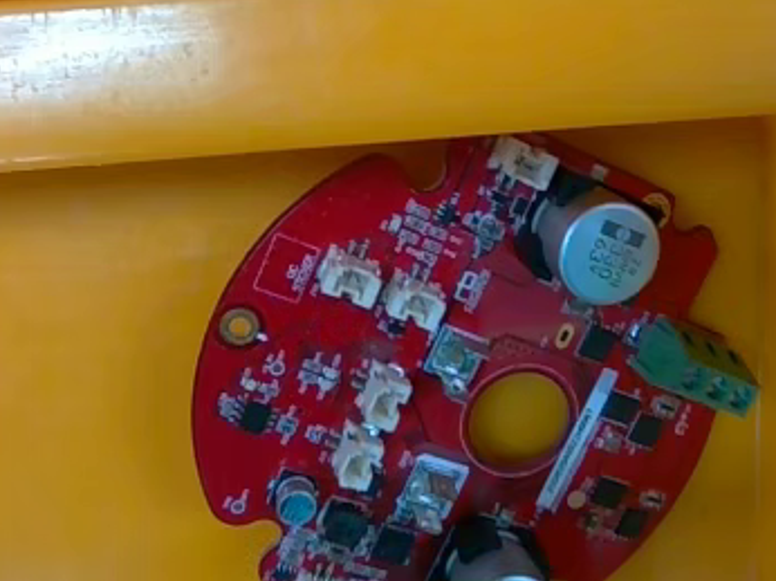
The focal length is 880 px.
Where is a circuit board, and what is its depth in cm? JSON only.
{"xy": [344, 377], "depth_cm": 14.1}
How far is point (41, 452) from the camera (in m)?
0.152
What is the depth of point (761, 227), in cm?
15.4
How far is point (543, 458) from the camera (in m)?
0.157
